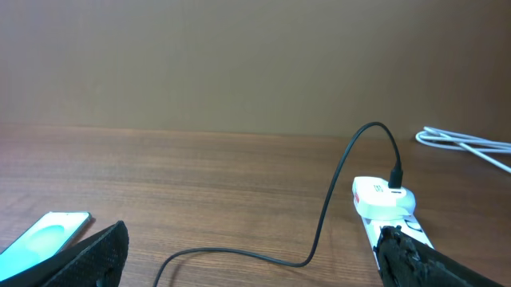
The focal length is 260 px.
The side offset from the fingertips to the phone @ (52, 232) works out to 10.4 in to the left.
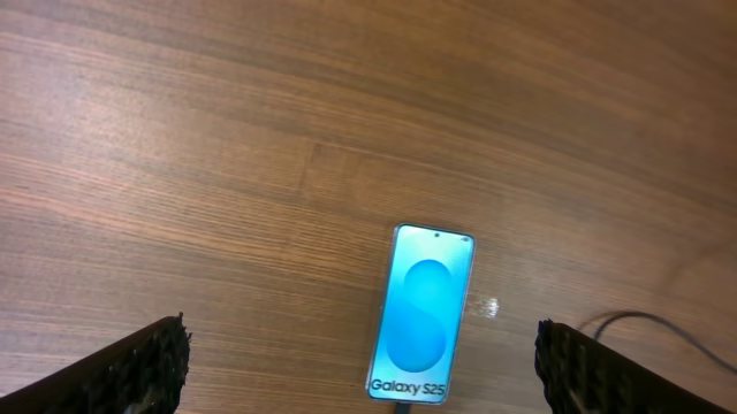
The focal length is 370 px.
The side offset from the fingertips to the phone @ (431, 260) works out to 2.0 in to the right.
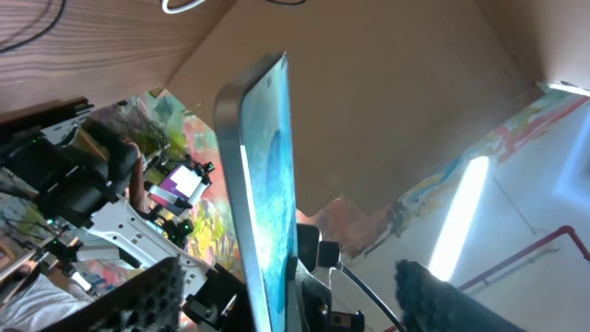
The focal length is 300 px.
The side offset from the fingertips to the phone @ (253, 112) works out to 0.4 in to the left.
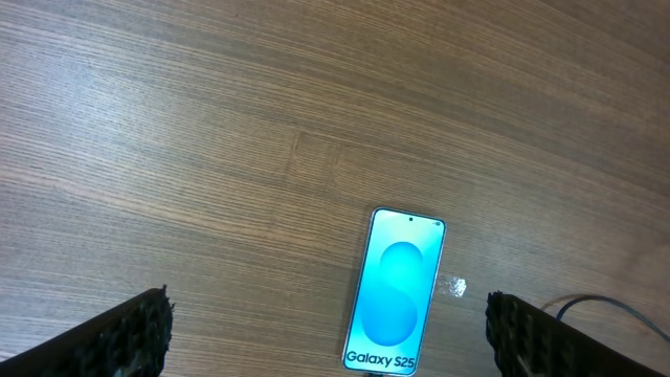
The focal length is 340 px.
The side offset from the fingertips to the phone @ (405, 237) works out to 2.5 in to the right.
